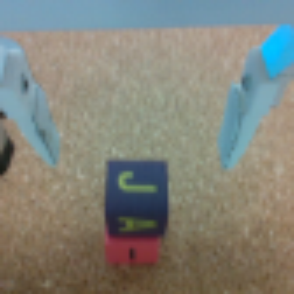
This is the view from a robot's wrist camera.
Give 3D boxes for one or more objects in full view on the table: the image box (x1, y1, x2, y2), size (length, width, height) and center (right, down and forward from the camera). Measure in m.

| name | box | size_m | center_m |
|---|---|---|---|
| red block | [105, 231, 161, 262] | [0.035, 0.006, 0.039] | [-0.009, 0.068, 0.237] |

